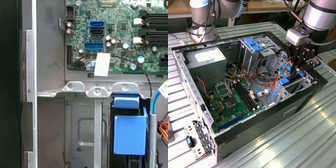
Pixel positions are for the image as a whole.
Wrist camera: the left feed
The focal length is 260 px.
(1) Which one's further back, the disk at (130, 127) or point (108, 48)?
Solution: point (108, 48)
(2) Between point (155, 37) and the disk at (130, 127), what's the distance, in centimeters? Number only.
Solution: 15.9
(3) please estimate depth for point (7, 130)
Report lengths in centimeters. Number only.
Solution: 16.3
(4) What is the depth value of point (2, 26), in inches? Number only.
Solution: 6.4
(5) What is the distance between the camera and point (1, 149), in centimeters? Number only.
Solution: 16.4
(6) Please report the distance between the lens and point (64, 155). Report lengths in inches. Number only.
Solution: 12.8
